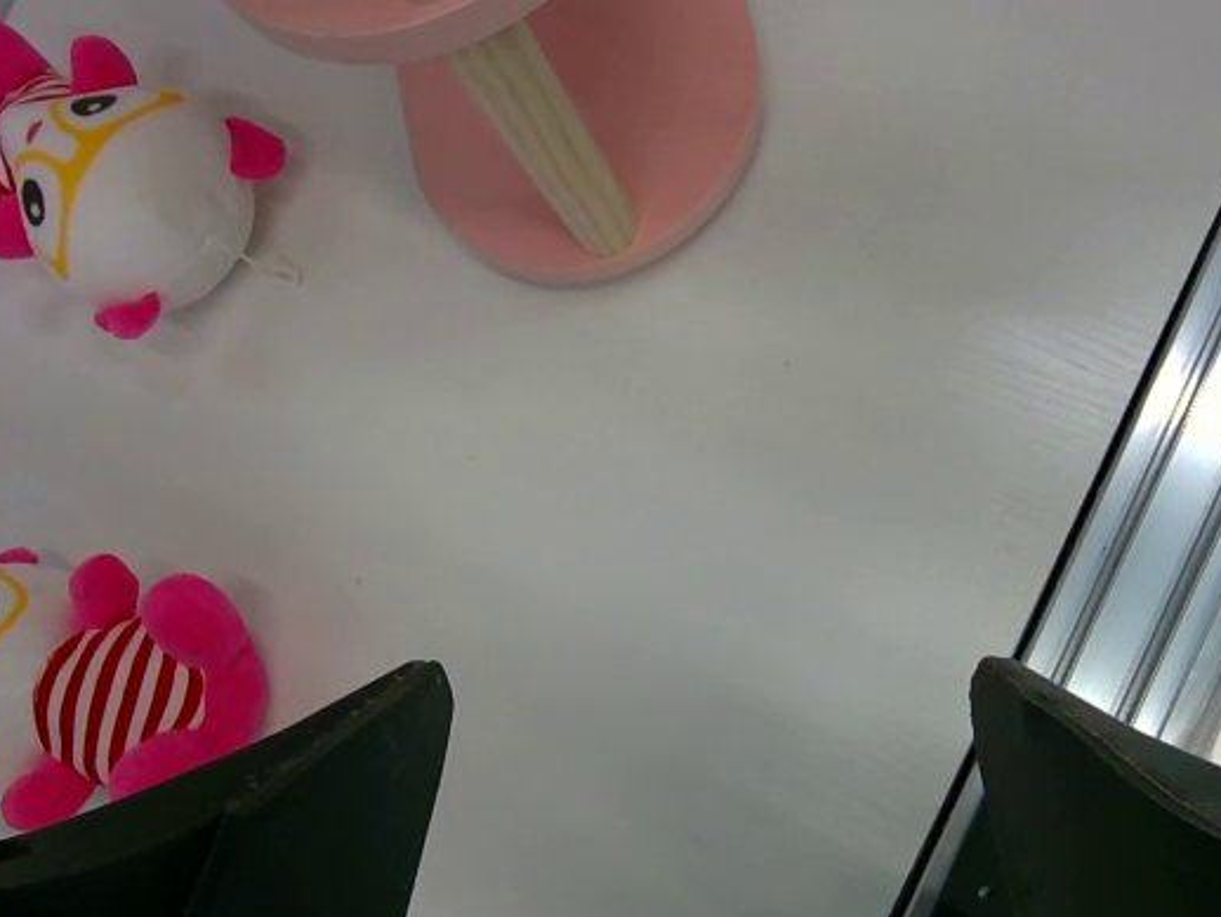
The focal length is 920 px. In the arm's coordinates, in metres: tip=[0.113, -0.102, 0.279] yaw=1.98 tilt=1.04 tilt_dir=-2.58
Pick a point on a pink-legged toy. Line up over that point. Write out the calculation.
Pink-legged toy: at (83, 682)
Spot straight below the gripper: (861, 697)
Error right in the picture: about -0.343 m
Error up in the picture: about 0.006 m
Picture right, in the arm's axes = (cos(yaw), sin(yaw)) = (cos(1.98), sin(1.98)) = (-0.398, 0.917)
Picture up, in the arm's axes = (-sin(yaw), cos(yaw)) = (-0.917, -0.398)
Move = error right * picture right + error up * picture up = -0.343 * (-0.398, 0.917) + 0.006 * (-0.917, -0.398) = (0.131, -0.317) m
Goal = tip + move = (0.113, -0.102) + (0.131, -0.317) = (0.244, -0.419) m
Distance to move = sqrt(0.131^2 + (-0.317)^2) = 0.343 m
Lined up before the move (within 0.02 m)? 0.343 >= 0.02, so no
